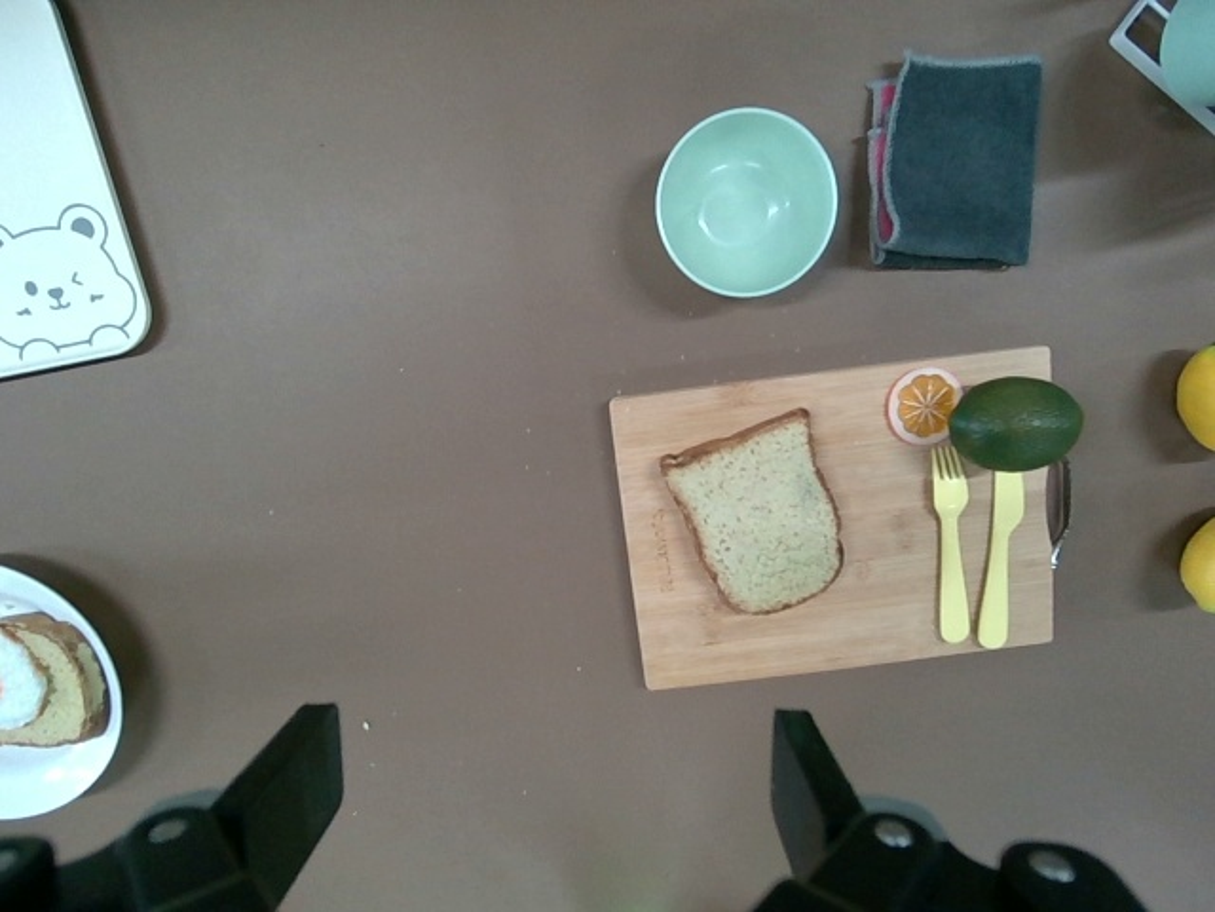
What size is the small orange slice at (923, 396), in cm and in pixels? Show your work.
Actual size ≈ 5.7 cm
Edges: (909, 440), (934, 366)
Size in pixels = √((934 - 909)² + (440 - 366)²) = 78 px
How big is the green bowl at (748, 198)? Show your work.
Actual size ≈ 12.0 cm
Edges: (747, 109), (747, 297)
Size in pixels = 297 - 109 = 188 px
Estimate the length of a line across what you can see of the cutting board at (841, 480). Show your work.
Actual size ≈ 23.8 cm
Edges: (828, 371), (863, 665)
Size in pixels = √((863 - 828)² + (665 - 371)²) = 296 px
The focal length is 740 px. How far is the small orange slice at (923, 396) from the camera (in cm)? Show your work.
Distance from the camera = focal length × actual size / size in pixels = 740 × 5.7 / 78 = 54.1 cm
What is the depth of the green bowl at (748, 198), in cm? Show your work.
Distance from the camera = focal length × actual size / size in pixels = 740 × 12.0 / 188 = 47.2 cm
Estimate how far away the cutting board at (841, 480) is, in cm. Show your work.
Distance from the camera = focal length × actual size / size in pixels = 740 × 23.8 / 296 = 59.5 cm
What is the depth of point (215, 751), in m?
0.623
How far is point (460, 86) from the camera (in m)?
0.519
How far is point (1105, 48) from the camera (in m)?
0.509
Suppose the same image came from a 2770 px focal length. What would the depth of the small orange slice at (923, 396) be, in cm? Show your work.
Distance from the camera = focal length × actual size / size in pixels = 2770 × 5.7 / 78 = 202.4 cm
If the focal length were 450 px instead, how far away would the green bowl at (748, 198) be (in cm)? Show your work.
Distance from the camera = focal length × actual size / size in pixels = 450 × 12.0 / 188 = 28.7 cm
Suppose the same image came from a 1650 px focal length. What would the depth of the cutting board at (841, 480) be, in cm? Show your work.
Distance from the camera = focal length × actual size / size in pixels = 1650 × 23.8 / 296 = 132.7 cm
